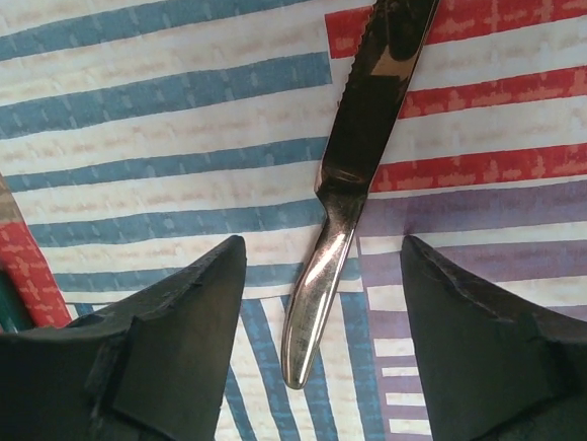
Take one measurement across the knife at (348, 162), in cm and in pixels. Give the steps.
True span ≈ 1.9 cm
Endpoints: (324, 154), (375, 172)
Apparent span = √((375 − 324)² + (172 − 154)²) = 54 px
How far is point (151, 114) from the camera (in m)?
0.15
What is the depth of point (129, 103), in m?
0.15
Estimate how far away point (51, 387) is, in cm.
4.8
